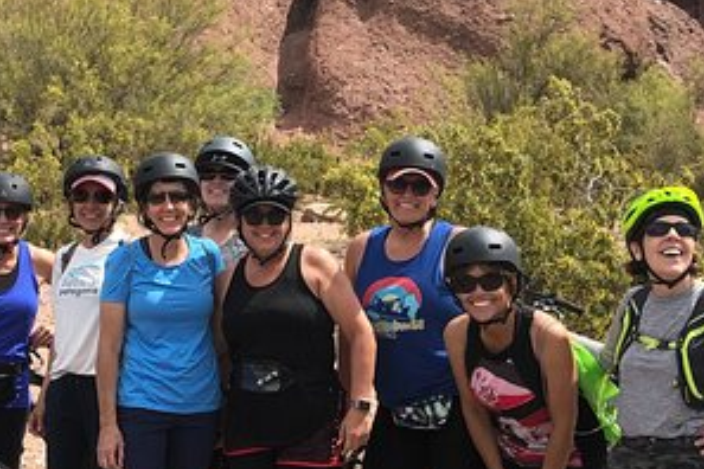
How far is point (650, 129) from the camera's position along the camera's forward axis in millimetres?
22696

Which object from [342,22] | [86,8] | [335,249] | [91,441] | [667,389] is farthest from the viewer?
[342,22]

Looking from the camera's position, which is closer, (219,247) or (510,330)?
(510,330)

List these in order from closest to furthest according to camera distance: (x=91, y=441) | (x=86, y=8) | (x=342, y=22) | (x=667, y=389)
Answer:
1. (x=667, y=389)
2. (x=91, y=441)
3. (x=86, y=8)
4. (x=342, y=22)

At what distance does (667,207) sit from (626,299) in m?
0.35

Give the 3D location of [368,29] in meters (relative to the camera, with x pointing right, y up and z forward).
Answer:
(0.35, 4.85, 29.91)

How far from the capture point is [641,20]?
33295mm

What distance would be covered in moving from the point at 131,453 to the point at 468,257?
4.57ft

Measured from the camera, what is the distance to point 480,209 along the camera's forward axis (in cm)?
1035

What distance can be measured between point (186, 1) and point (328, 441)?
18.6m

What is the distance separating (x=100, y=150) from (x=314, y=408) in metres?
11.8

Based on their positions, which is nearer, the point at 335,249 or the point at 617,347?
the point at 617,347

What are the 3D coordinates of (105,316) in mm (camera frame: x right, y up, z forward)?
(-891, -296, 4423)

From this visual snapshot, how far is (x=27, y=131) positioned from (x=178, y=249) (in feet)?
45.5

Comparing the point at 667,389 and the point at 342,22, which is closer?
the point at 667,389

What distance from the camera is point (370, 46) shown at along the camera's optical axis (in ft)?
96.9

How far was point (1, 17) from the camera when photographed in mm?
19423

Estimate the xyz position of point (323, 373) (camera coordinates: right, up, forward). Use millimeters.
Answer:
(-102, -486, 4356)

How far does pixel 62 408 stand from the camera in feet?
15.8

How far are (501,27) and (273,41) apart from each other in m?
5.61

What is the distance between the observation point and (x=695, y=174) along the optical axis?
18.3 m

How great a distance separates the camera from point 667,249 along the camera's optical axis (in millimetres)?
3981

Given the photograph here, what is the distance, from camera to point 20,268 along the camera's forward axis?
5086 millimetres
